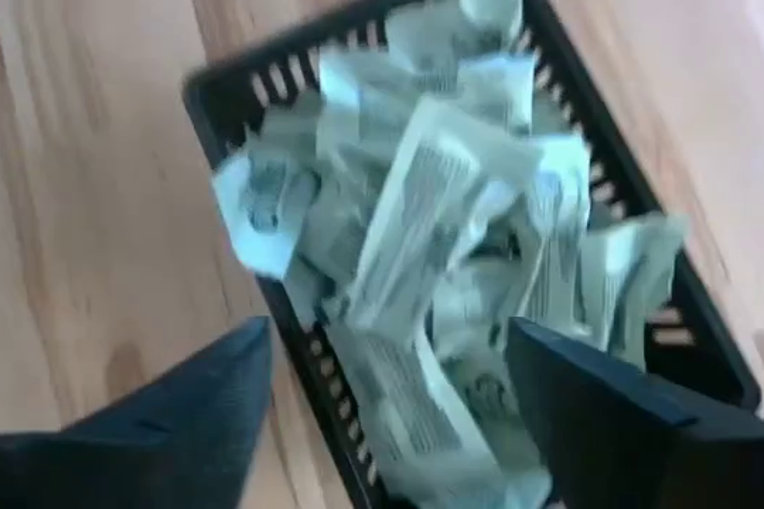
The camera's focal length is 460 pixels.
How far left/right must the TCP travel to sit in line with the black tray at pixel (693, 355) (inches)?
Right by 3.5 inches
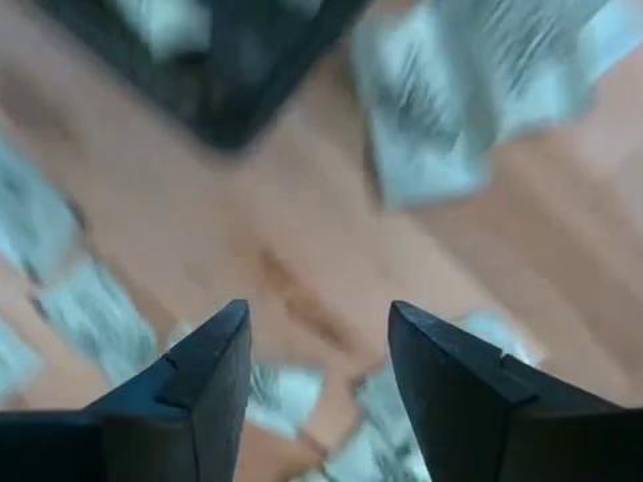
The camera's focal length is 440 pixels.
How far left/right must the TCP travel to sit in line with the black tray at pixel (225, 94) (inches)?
Left by 1.2 inches
